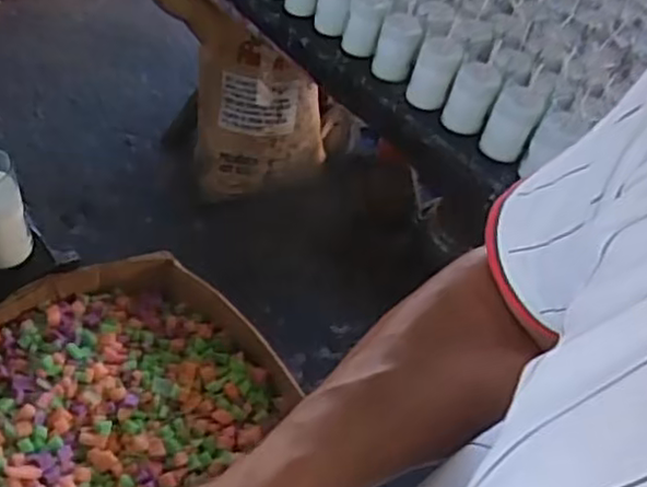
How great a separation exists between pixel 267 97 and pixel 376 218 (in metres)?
0.536

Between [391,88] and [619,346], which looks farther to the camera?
[391,88]

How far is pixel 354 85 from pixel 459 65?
0.604ft

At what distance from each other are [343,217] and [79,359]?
116.2cm

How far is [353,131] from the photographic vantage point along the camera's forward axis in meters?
1.978

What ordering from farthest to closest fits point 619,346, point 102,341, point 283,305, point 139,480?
point 283,305
point 102,341
point 139,480
point 619,346

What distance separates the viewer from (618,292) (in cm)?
26.3

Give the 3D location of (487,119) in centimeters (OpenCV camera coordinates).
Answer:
(24.7, -19.0, 114.2)

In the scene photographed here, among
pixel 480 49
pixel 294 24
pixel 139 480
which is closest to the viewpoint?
pixel 139 480

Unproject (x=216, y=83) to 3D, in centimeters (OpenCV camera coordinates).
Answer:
(-27.2, -40.3, 177.6)

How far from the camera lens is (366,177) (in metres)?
1.874

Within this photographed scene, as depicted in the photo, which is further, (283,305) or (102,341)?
(283,305)

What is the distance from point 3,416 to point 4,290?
0.472 ft

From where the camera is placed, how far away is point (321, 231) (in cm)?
190.5

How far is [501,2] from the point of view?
126.8 centimetres

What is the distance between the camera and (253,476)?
333 mm

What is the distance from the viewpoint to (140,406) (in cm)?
79.7

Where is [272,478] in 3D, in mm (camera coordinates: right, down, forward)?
(-25, 110, 335)

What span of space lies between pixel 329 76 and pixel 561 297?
0.972 metres

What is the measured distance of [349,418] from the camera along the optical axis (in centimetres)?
37.5

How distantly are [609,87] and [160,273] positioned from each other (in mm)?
721

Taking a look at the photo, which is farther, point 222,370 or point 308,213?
point 308,213

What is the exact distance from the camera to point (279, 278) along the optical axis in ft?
6.166
